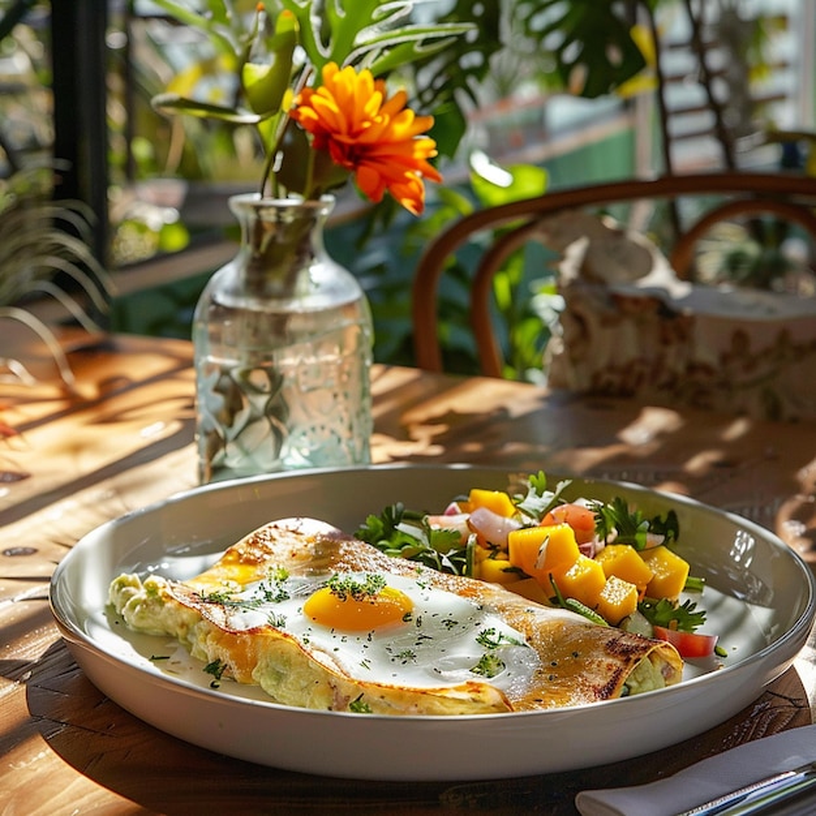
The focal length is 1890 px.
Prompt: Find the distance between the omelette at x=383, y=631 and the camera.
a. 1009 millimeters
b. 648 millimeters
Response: b.

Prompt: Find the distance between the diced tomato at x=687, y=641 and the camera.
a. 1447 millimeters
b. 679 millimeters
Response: b.

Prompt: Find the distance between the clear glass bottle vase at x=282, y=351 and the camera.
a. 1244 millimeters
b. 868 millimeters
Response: b.

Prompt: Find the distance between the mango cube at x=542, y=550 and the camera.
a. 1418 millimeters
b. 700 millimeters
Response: b.

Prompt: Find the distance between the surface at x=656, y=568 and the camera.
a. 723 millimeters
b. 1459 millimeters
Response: a.

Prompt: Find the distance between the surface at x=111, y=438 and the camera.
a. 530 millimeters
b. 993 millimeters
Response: b.

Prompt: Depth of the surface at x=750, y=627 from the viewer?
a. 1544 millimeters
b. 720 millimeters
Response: b.

